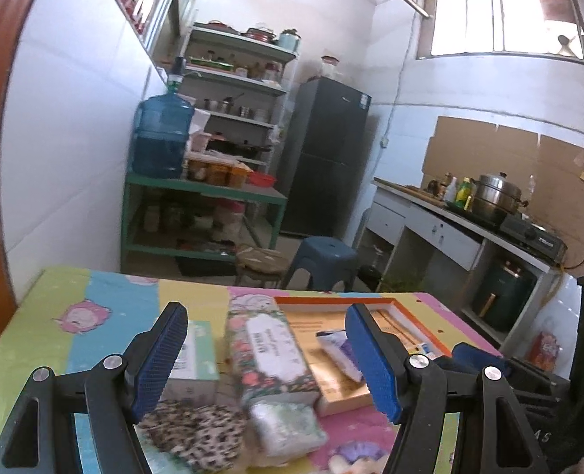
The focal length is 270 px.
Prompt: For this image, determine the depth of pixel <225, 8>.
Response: Its depth is about 1.91 meters.

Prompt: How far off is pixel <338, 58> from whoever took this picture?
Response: I'd say 2.53 meters.

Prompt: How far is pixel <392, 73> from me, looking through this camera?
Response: It's about 2.24 meters away.

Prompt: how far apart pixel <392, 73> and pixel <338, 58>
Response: Estimated: 0.66 meters.

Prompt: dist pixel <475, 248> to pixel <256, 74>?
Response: Best guess: 2.38 meters.

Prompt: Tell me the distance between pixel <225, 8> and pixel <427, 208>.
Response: About 2.54 meters, straight-line.

